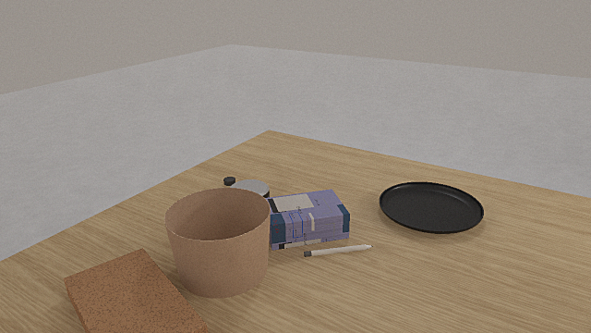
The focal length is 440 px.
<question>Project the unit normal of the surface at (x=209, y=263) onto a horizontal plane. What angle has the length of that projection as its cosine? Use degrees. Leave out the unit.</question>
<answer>5</answer>
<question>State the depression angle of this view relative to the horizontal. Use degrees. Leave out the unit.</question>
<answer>24</answer>
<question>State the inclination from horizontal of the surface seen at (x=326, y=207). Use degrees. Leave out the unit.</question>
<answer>0</answer>
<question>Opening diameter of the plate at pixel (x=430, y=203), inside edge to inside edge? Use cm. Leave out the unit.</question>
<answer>19.4</answer>
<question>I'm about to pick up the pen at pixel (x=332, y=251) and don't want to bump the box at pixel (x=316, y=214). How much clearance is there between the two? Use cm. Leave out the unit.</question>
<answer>2.7</answer>
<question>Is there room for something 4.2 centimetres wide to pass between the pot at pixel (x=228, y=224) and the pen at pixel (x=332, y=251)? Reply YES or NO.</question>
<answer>YES</answer>
